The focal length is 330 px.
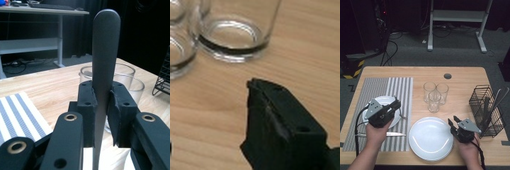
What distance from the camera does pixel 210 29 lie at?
9.08 inches

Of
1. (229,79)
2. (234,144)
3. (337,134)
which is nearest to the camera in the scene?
(234,144)

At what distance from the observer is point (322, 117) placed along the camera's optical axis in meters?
0.215

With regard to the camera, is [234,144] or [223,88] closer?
[234,144]

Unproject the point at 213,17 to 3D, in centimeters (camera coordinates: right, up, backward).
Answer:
(-2.8, 4.5, -22.3)

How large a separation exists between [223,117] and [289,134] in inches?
4.82

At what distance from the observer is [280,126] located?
8.3cm

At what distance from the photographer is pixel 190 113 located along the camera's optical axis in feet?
0.638

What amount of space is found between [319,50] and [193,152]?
0.480ft

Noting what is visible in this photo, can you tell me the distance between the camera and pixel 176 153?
6.65 inches

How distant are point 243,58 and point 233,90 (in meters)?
0.034

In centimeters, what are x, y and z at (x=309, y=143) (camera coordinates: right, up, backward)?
(1.1, -1.3, -7.7)

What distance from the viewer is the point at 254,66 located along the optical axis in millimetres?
245

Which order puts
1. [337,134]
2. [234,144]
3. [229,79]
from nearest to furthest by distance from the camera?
[234,144] < [337,134] < [229,79]

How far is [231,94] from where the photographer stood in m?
0.215

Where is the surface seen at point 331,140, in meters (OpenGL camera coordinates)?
(0.042, -0.032, -0.201)

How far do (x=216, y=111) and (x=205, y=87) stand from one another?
0.023 meters

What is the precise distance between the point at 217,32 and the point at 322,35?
0.105 metres

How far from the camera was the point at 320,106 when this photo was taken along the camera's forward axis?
22.2 cm

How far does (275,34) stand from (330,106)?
88 mm

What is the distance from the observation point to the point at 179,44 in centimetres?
20.0
